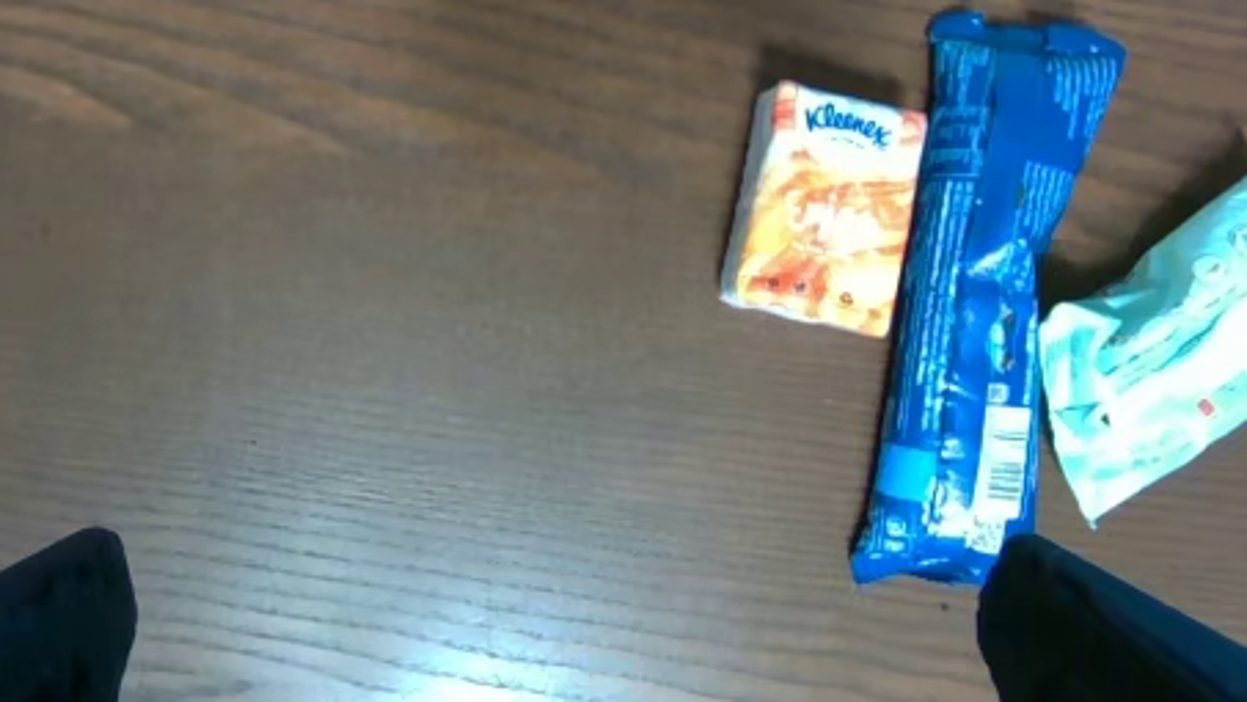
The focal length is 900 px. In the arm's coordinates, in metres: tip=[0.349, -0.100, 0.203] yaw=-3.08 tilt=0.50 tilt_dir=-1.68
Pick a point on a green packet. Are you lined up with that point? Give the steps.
Green packet: at (1201, 337)
Where the gripper would land: (491, 389)
Offset right in the image ≈ 0.225 m
Offset up in the image ≈ 0.022 m
Image right, in the arm's axes = (cos(yaw), sin(yaw)) = (cos(-3.08), sin(-3.08)) = (-0.998, -0.062)
Image up, in the arm's axes = (-sin(yaw), cos(yaw)) = (0.062, -0.998)
Move = offset right × image right + offset up × image up = 0.225 × (-0.998, -0.062) + 0.022 × (0.062, -0.998) = (-0.223, -0.036) m
Goal = tip + move = (0.349, -0.100) + (-0.223, -0.036) = (0.126, -0.136) m
Length of the move = √((-0.223)² + (-0.036)²) = 0.226 m
Lined up (within 0.02 m)? 0.226 ≥ 0.02, so no
